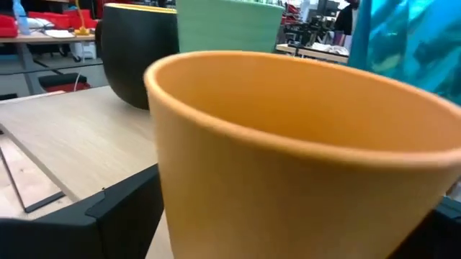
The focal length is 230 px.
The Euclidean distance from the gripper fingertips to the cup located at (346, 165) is 0.075m.
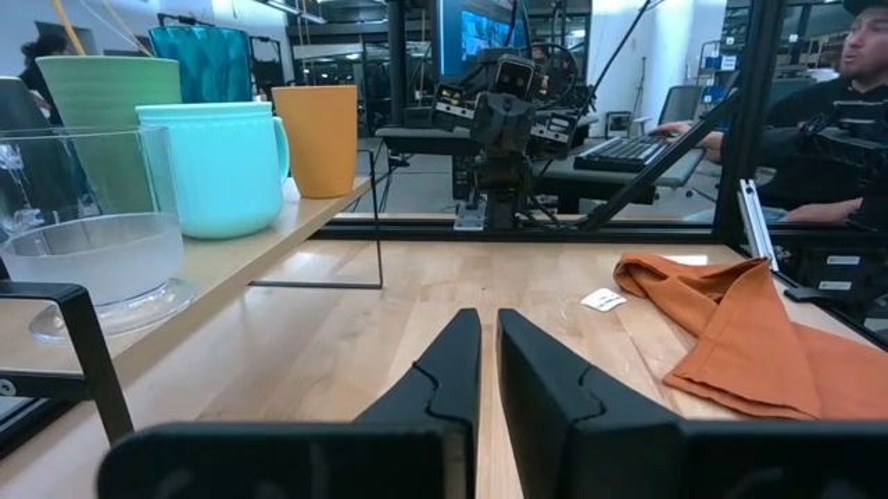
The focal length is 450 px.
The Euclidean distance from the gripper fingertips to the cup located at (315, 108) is 0.345m.
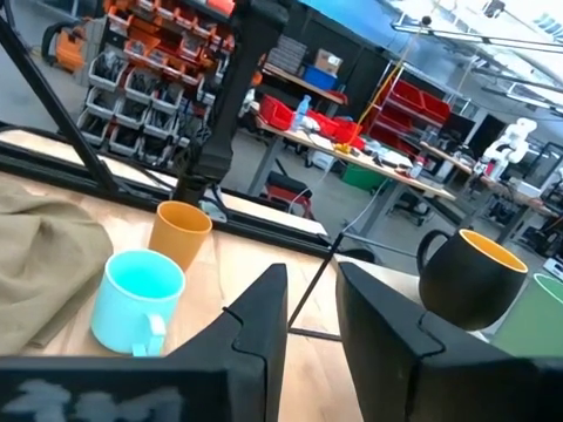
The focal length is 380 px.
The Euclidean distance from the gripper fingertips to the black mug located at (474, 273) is 0.396m.
